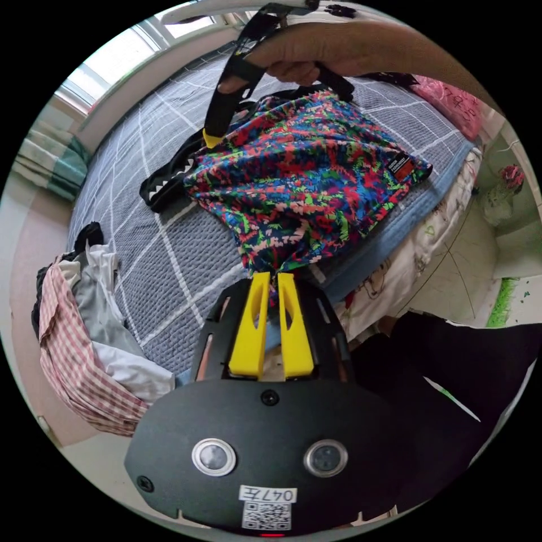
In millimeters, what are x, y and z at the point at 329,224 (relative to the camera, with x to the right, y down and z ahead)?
(64, -56, 166)

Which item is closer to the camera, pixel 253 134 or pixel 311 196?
pixel 311 196

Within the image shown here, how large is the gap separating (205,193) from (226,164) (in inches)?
2.18

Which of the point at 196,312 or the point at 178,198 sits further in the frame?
the point at 178,198

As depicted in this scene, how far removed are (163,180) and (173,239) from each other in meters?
0.140

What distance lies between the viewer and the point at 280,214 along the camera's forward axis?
186mm

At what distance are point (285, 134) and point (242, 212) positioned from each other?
0.583 feet

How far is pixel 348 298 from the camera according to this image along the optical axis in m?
0.192

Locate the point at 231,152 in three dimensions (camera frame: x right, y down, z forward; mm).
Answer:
(-77, -227, 236)

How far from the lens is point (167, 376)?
0.627 ft

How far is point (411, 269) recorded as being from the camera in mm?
178

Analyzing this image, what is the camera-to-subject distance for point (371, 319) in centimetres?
19.3

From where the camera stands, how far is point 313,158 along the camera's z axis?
0.192 metres

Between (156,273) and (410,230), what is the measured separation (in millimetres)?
418

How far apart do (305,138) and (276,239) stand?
0.200 m

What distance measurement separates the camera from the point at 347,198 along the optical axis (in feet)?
0.566

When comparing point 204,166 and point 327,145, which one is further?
point 204,166

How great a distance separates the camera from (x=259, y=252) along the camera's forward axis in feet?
0.599

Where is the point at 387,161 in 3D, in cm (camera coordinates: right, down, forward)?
(18.3, -18.0, 17.3)

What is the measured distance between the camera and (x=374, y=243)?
0.183 meters

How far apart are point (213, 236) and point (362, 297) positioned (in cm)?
23.0
